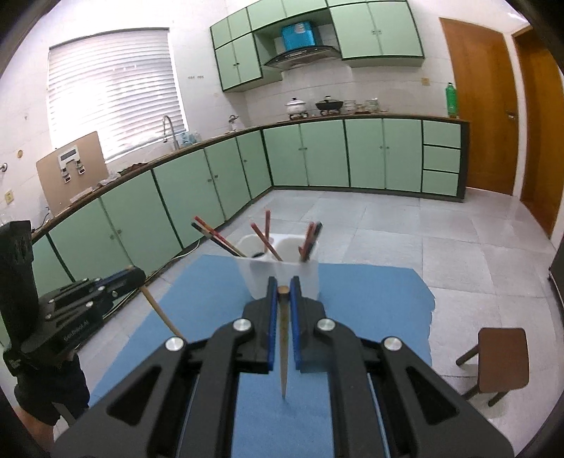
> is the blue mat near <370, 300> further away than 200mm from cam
yep
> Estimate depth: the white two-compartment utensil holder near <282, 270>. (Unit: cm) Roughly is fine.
About 35cm.
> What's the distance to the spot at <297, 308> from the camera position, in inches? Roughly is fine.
Roughly 4in from the viewpoint.
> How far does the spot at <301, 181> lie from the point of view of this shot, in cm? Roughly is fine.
About 234cm.
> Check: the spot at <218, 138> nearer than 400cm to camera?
yep
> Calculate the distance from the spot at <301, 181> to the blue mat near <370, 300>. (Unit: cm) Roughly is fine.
Approximately 208cm.
